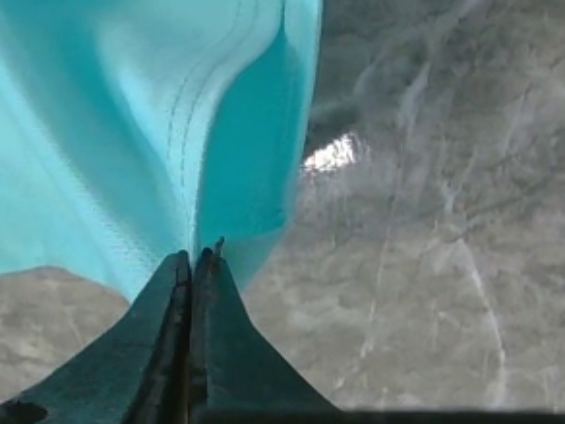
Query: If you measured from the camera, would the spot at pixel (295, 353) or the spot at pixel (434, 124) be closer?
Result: spot at pixel (434, 124)
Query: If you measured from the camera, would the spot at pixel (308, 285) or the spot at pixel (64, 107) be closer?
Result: spot at pixel (64, 107)
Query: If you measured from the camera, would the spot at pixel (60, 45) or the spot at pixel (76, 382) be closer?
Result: spot at pixel (76, 382)
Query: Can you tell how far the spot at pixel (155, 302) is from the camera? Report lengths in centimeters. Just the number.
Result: 11.5
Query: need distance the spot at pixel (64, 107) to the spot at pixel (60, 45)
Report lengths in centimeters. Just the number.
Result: 2.0
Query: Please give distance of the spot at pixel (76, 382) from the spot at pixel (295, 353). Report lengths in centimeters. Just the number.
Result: 20.9
